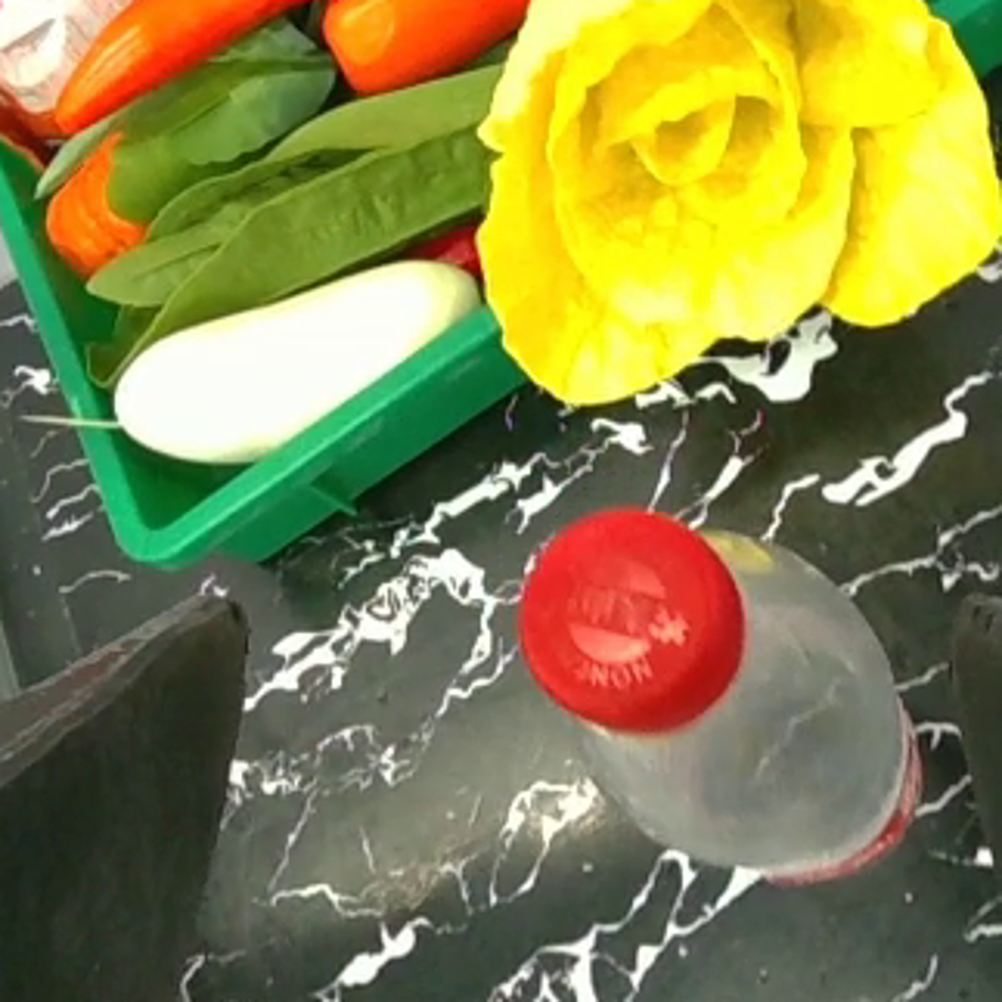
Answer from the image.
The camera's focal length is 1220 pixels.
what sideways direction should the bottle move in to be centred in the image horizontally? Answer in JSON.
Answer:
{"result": "left"}
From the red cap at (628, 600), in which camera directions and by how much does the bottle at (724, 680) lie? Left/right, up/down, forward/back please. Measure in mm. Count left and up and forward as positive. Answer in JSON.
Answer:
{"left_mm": -13, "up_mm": -12, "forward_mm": 2}
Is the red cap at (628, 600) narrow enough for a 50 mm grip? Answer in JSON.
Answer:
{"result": true}
